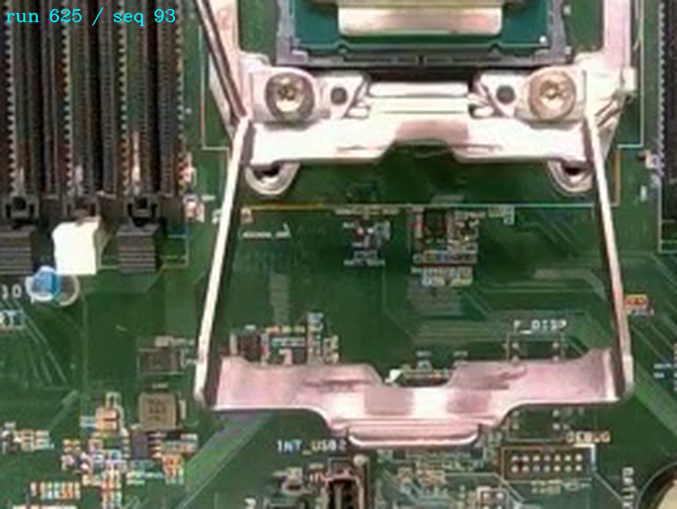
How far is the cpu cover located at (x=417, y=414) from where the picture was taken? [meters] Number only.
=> 0.138
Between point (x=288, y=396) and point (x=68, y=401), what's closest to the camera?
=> point (x=288, y=396)
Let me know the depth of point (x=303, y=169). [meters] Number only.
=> 0.191
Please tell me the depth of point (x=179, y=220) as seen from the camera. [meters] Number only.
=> 0.193
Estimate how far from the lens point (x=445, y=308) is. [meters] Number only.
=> 0.188
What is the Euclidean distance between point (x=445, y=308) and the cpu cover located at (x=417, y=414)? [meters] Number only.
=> 0.053
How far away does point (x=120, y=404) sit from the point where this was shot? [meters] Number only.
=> 0.195
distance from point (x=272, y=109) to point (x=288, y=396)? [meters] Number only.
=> 0.061
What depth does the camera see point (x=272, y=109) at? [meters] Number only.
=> 0.185
